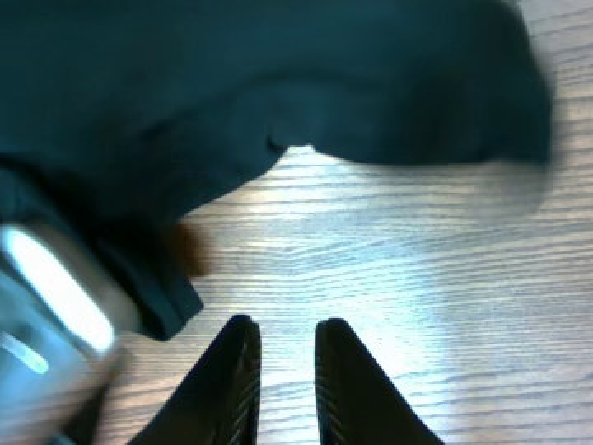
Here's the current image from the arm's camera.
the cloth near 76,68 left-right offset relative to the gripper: Left 12.6 centimetres.
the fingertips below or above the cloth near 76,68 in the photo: Below.
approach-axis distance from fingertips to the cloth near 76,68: 23.6 centimetres.
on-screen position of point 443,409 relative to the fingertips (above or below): Below.
